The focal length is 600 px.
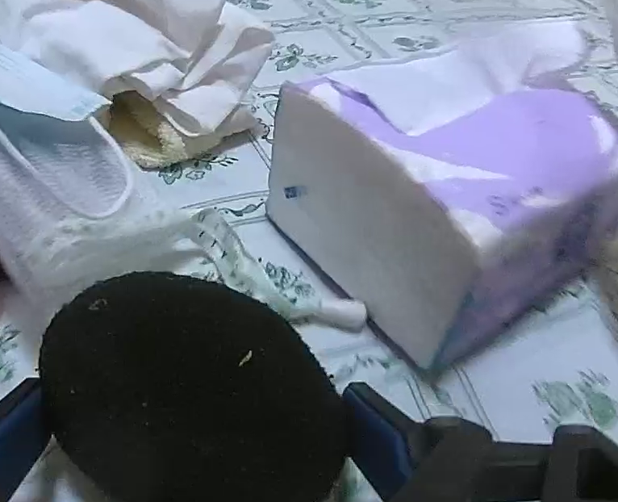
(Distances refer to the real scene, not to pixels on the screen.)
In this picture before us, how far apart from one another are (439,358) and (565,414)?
0.189 ft

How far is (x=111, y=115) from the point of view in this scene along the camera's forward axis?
25.8cm

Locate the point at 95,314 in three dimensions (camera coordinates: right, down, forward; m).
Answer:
(-0.052, 0.016, 0.140)

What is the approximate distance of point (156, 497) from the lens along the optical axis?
12.7 cm

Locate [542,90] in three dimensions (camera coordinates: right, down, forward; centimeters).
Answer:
(9.2, -6.0, 21.5)

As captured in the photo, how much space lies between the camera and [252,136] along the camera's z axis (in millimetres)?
292

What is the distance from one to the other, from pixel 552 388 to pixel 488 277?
0.07 meters

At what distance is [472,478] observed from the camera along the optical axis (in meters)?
0.08

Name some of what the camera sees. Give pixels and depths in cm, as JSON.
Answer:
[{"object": "tissue pack", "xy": [448, 203], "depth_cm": 16.6}]

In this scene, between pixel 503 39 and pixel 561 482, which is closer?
pixel 561 482

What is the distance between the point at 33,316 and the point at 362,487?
0.408 feet

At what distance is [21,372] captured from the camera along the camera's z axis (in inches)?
6.99

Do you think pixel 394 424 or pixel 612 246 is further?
pixel 612 246

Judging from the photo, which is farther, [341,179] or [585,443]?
[341,179]

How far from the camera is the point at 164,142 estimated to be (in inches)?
10.15

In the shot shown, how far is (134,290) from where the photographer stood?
0.476ft

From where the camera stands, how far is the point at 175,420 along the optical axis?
13.0 centimetres

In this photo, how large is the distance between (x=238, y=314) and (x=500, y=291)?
0.09m
